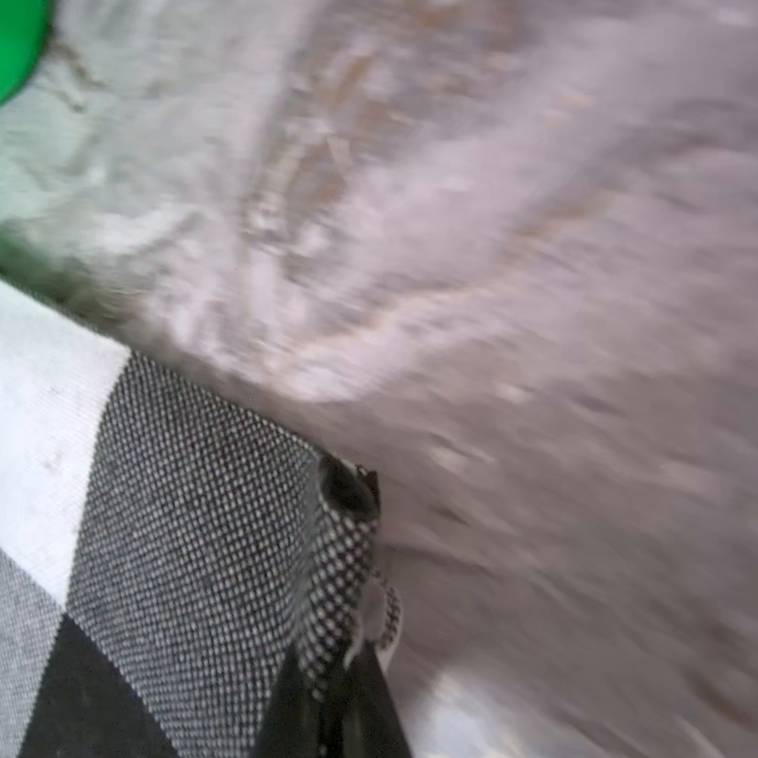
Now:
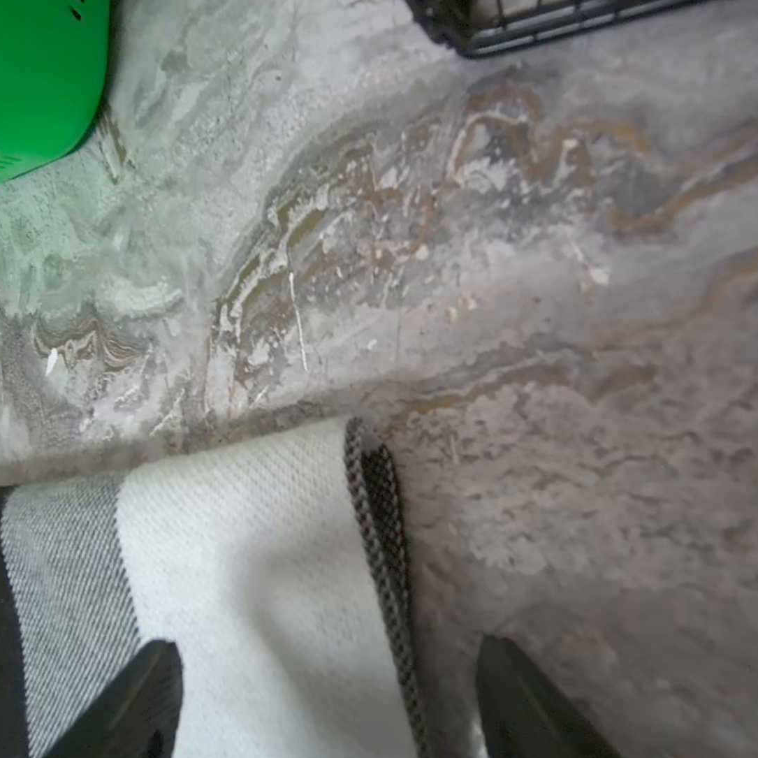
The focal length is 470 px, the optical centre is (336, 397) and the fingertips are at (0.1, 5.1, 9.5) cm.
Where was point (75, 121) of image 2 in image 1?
[17, 50]
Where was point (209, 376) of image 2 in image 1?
[249, 287]
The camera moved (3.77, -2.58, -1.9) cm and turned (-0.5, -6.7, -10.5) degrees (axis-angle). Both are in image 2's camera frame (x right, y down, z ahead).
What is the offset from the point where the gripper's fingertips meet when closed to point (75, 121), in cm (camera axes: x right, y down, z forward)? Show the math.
Match in image 1: (17, 50)
Lens distortion: small
With the camera's turn undone = (17, 50) rotated by (0.5, 6.7, 10.5) degrees = (153, 20)
Disparity in y = 20 - 121 = -101 px
Pixels from centre = 20 - 397 = -377 px
Depth = (focal length × move down - pixels from centre × move ahead) / disparity = (470 × (-2.58) - (-377) × (-1.9)) / (-101) = (-1212.6 - 716.3) / (-101) = -1928.9 / (-101) = 19.1 cm
Right of the camera ≈ -10.6 cm
Down from the camera ≈ -10.5 cm
From the fingertips = (right, down, depth) - fingertips = (-10.6, -10.5, 19.1) - (0.1, 5.1, 9.5) = (-10.7, -15.6, 9.6) cm
Would closing now pinch that exact spot? no
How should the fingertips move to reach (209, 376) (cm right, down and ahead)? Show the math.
Match in image 1: (249, 287)
Lens distortion: small
With the camera's turn undone = (249, 287) rotated by (0.5, 6.7, 10.5) degrees = (326, 275)
Disparity in x = 326 - 209 = 117 px
Pixels from centre = 326 - 336 = -10 px
Depth = (focal length × move right - pixels from centre × move ahead) / disparity = (470 × 3.77 - (-10) × (-1.9)) / 117 = (1771.9 - 19) / 117 = 1752.9 / 117 = 15.0 cm
Right of the camera = (x - centre x) × depth / focal length = (209 - 336) × 15.0 / 470 = -4.1 cm
Down from the camera = (y - centre y) × depth / focal length = (376 - 397) × 15.0 / 470 = -0.7 cm
From the fingertips = (right, down, depth) - fingertips = (-4.1, -0.7, 15.0) - (0.1, 5.1, 9.5) = (-4.2, -5.8, 5.5) cm
Would closing now pinch that exact spot? no
